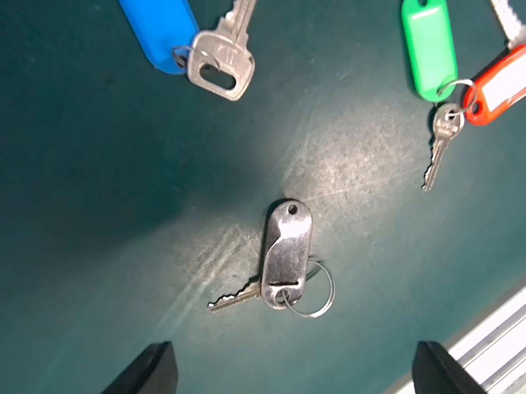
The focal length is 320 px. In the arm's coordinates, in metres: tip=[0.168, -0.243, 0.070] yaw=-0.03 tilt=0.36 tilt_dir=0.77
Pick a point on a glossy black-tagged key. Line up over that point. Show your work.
Glossy black-tagged key: at (284, 252)
Where the gripper would land: (264, 244)
Offset right in the image ≈ 0.009 m
Offset up in the image ≈ -0.005 m
Image right, in the arm's axes = (cos(yaw), sin(yaw)) = (cos(-0.03), sin(-0.03)) = (1.000, -0.030)
Image up, in the arm's axes = (-sin(yaw), cos(yaw)) = (0.030, 1.000)
Move = offset right × image right + offset up × image up = 0.009 × (1.000, -0.030) + (-0.005) × (0.030, 1.000) = (0.009, -0.005) m
New position = tip + move = (0.168, -0.243) + (0.009, -0.005) = (0.177, -0.248) m
Length of the move = √(0.009² + (-0.005)²) = 0.010 m
Lined up to begin with (within 0.02 m)? 0.010 < 0.02, so yes
